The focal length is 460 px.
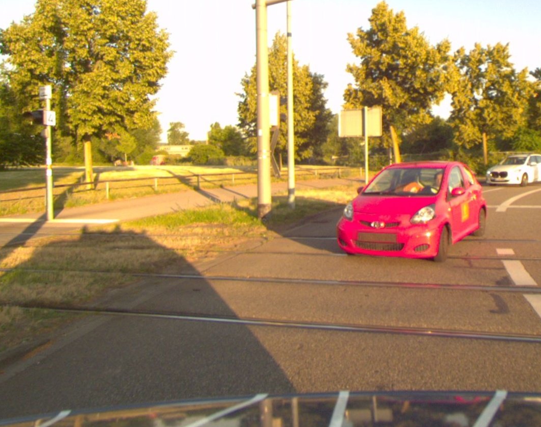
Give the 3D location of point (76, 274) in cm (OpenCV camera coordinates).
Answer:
(-286, 88, 786)

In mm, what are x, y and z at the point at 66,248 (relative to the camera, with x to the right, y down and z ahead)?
(-4088, 649, 10627)

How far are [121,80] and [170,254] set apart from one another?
1219 centimetres

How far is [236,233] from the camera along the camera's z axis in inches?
424

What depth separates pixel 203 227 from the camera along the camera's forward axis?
1187 centimetres

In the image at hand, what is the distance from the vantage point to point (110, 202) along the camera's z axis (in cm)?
1789

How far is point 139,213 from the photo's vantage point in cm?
1517

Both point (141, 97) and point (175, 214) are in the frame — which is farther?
point (141, 97)

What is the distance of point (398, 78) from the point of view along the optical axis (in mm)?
21619

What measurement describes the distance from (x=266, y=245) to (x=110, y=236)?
393cm

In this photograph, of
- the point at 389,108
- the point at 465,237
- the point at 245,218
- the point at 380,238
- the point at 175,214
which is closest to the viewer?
the point at 380,238

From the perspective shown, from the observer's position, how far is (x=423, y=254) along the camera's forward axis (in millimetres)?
6376

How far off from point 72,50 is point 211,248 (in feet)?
41.1

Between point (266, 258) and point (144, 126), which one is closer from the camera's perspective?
point (266, 258)

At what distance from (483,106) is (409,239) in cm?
2473

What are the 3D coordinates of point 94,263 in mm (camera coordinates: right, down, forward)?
(-2827, 787, 8495)

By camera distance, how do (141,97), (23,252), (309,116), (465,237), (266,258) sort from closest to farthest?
(465,237) → (266,258) → (23,252) → (141,97) → (309,116)

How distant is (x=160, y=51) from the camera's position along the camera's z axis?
63.6ft

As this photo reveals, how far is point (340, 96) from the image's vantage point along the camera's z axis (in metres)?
24.7

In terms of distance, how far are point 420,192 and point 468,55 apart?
26.2 m

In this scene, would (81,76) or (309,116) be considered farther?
(309,116)

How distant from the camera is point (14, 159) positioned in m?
47.0

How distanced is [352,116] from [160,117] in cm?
794
